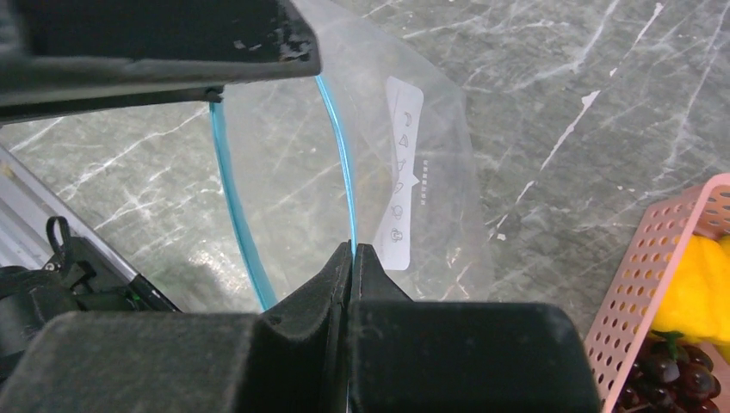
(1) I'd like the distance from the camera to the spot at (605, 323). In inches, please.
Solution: Approximately 12.3 in.
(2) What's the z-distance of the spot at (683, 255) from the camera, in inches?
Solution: Approximately 11.2 in.
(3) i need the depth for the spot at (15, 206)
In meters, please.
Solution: About 0.406 m from the camera.
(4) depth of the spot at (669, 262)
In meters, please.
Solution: I'd estimate 0.264 m.
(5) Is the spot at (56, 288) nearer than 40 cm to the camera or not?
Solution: yes
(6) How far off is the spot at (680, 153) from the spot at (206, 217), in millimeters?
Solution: Approximately 472 mm.
